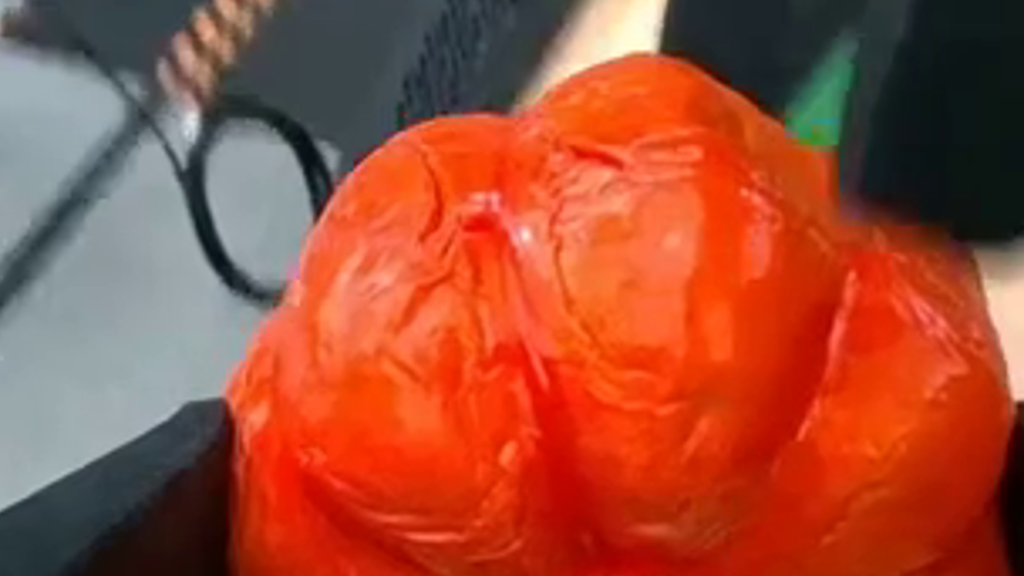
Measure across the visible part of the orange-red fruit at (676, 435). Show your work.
Real span ~ 6.3 cm
Edges: (233, 526), (1002, 369)
Span in the image = sqrt((1002 - 233)**2 + (526 - 369)**2) = 785 px
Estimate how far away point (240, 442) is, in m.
0.098
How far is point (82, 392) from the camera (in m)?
1.537
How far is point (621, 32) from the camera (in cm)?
51.2
